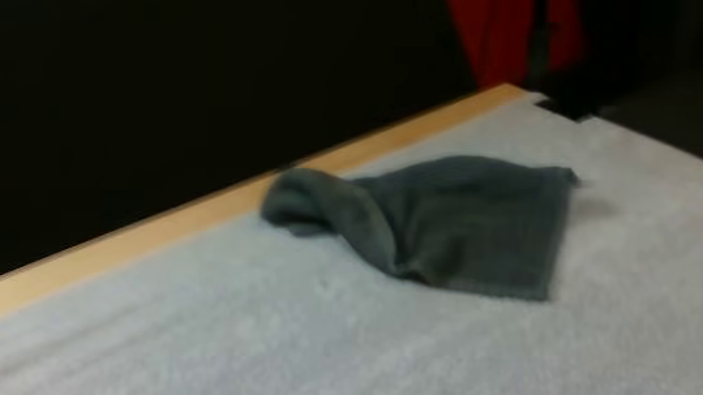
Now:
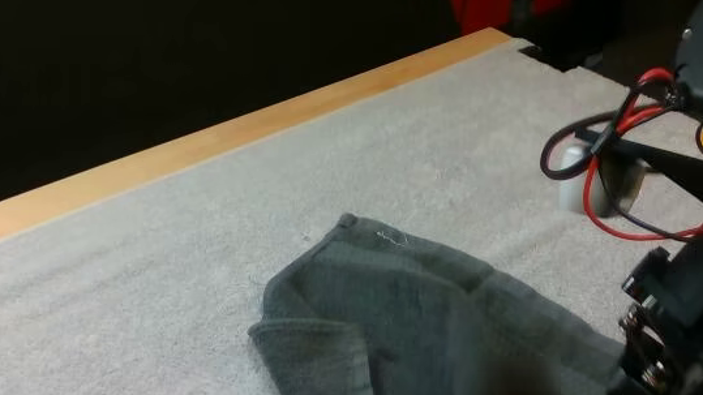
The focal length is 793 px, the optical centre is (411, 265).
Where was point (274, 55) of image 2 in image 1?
[299, 118]
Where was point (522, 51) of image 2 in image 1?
[538, 104]
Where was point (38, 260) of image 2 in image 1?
[72, 318]
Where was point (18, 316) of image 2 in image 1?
[53, 372]
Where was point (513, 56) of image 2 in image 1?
[528, 109]
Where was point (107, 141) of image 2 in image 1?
[140, 205]
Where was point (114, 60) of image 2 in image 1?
[146, 128]
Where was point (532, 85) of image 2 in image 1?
[548, 136]
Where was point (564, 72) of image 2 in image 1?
[579, 123]
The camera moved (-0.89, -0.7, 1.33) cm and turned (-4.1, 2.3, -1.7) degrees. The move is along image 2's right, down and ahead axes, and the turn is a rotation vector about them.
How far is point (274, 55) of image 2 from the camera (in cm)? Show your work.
Match in image 1: (299, 118)
Lens distortion: small
With the camera's turn undone = (299, 118) rotated by (4.1, -2.3, 1.7) degrees = (270, 53)
Shift in x = 270 − 274 = -4 px, too small to triangulate
Estimated depth ≈ 109.3 cm
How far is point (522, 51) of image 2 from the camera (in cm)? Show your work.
Match in image 1: (538, 104)
Lens distortion: small
With the camera's turn undone = (538, 104) rotated by (4.1, -2.3, 1.7) degrees = (513, 49)
Shift in x = 513 − 522 = -9 px, too small to triangulate
Estimated depth ≈ 89.0 cm
